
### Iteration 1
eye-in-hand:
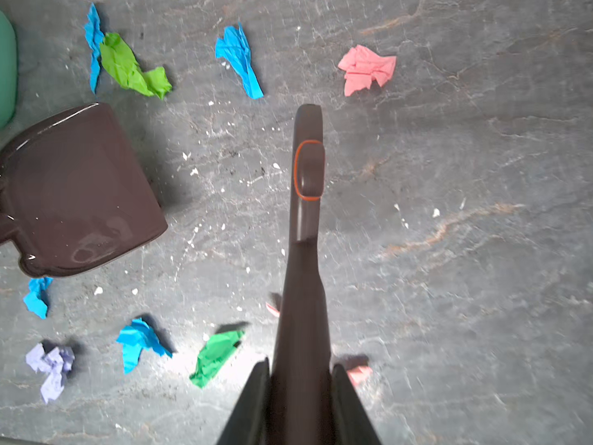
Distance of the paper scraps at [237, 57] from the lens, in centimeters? 35.2 cm
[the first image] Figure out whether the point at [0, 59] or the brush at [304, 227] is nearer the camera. the brush at [304, 227]

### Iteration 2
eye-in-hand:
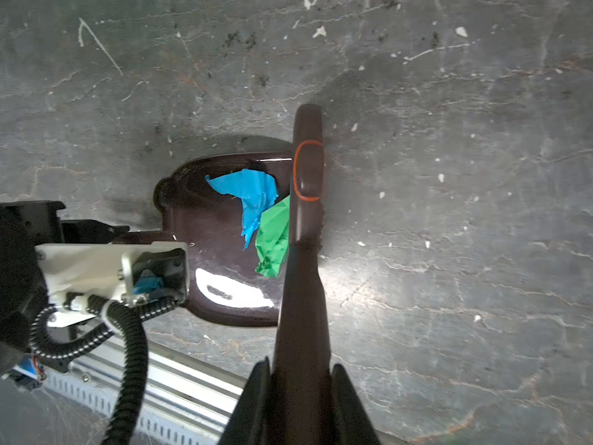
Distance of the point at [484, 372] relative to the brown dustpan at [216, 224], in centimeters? 29.4 cm
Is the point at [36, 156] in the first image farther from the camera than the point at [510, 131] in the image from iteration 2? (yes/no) yes
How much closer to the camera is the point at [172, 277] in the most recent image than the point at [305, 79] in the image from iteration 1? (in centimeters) 16.9 cm

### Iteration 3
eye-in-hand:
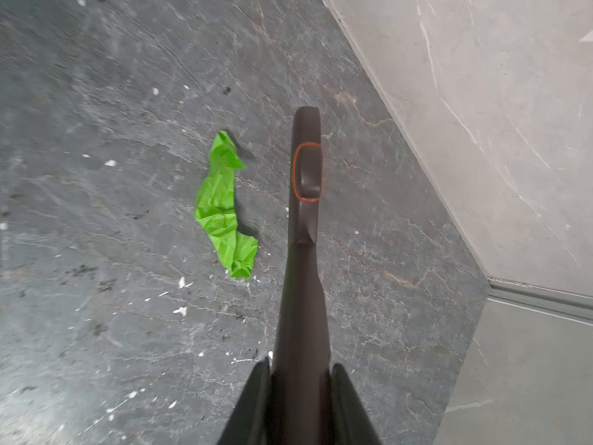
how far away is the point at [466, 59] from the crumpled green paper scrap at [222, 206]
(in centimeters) 31.5 cm
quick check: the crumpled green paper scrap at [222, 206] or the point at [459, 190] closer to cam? the crumpled green paper scrap at [222, 206]
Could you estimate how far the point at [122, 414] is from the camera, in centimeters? 23.5 cm

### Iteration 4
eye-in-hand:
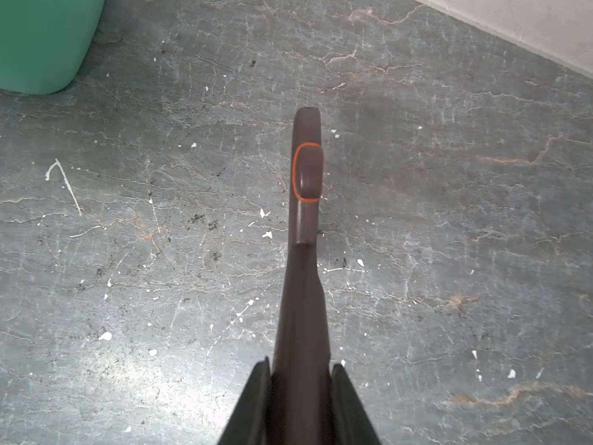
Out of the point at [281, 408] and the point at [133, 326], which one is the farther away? the point at [133, 326]
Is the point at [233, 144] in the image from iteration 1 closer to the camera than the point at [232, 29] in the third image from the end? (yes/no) no
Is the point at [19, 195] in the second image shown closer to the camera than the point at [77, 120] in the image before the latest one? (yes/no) no

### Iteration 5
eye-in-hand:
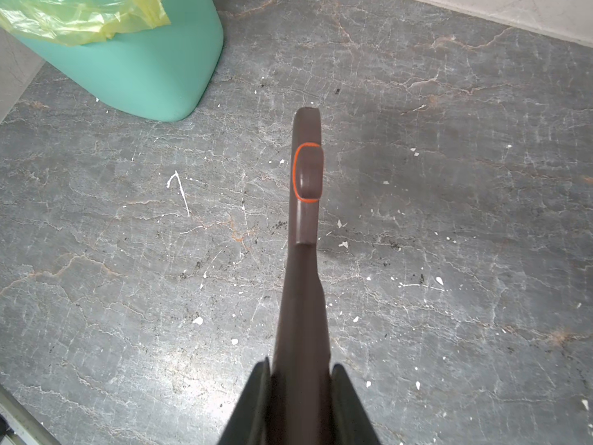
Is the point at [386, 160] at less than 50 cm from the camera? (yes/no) yes
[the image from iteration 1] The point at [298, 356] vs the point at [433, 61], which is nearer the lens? the point at [298, 356]
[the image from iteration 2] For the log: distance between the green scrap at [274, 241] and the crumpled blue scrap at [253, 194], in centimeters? 5.0 cm
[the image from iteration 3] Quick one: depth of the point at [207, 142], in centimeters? 26.4 cm
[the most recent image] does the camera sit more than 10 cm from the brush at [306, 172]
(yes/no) yes
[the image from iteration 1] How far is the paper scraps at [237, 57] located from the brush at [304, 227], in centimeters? 29.5 cm
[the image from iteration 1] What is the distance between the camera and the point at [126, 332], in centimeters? 35.0 cm
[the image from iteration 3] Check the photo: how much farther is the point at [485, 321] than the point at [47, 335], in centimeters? 37.9 cm
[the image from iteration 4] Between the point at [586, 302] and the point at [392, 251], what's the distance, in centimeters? 24.1 cm
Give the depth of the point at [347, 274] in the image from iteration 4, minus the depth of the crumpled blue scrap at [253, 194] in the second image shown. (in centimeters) 4.7 cm
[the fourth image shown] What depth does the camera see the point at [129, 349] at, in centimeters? 29.4 cm
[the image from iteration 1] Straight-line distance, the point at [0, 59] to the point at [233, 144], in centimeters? 34.5 cm
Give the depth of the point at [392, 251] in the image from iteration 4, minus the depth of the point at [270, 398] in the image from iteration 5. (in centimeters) 24.7 cm
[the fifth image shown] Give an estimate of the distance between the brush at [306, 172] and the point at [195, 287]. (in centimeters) 26.3 cm
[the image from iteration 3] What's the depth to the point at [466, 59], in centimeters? 31.1 cm
